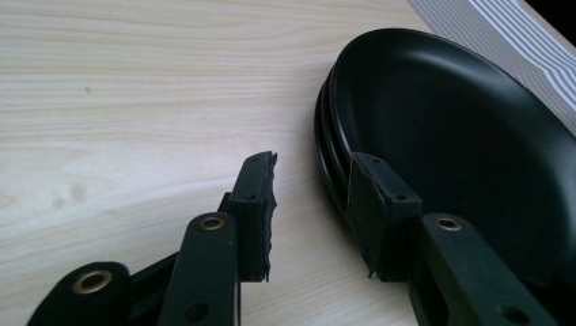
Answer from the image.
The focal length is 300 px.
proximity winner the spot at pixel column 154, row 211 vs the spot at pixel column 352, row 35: spot at pixel column 154, row 211
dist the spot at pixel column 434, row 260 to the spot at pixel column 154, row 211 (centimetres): 13.9
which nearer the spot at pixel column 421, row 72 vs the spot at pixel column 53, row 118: spot at pixel column 53, row 118
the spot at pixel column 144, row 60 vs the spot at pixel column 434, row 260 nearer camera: spot at pixel column 434, row 260
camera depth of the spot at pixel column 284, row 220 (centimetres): 17.7
